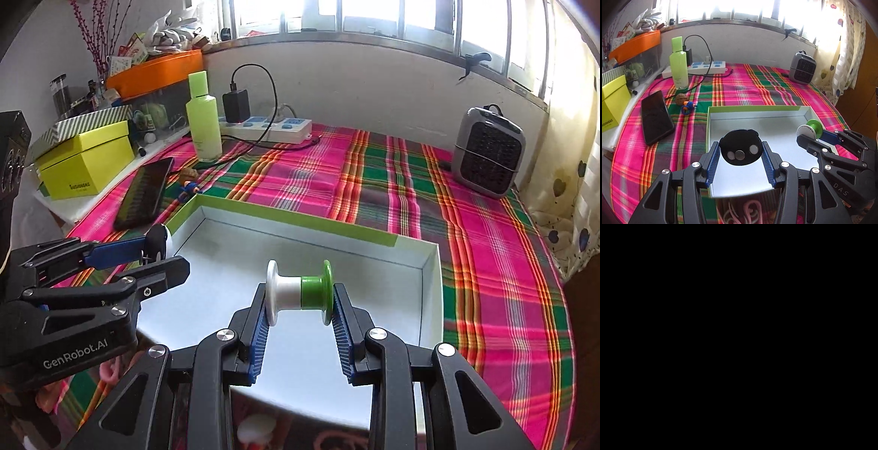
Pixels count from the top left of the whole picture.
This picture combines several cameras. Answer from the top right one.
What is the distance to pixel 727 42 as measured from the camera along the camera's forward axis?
0.43 metres

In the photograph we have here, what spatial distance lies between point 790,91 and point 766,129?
0.690 feet

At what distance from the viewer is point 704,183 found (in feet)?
0.21

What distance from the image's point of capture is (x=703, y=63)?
36.1cm

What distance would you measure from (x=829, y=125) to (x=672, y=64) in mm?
481

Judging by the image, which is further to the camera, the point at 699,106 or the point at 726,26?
the point at 726,26

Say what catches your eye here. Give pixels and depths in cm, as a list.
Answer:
- small blue toy (688, 106): 20.4 cm
- white box (805, 114): 24.3 cm
- black disc (740, 146): 10.9 cm
- green bottle (678, 69): 22.8 cm
- white tray (757, 114): 21.5 cm

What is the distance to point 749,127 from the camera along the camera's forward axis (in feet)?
0.67

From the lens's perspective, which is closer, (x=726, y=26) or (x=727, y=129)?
(x=727, y=129)

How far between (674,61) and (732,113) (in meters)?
0.21

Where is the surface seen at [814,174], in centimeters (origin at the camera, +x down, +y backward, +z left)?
(4.4, -5.7, -5.7)

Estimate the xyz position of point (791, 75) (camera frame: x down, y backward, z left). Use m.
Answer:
(-0.173, -0.379, -0.216)

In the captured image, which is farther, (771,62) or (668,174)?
(771,62)

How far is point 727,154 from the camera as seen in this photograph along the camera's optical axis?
111mm

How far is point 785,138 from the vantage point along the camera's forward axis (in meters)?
0.20

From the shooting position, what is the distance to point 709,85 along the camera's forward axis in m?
0.29

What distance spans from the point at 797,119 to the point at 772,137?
94mm

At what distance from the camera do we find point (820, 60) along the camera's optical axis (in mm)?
481
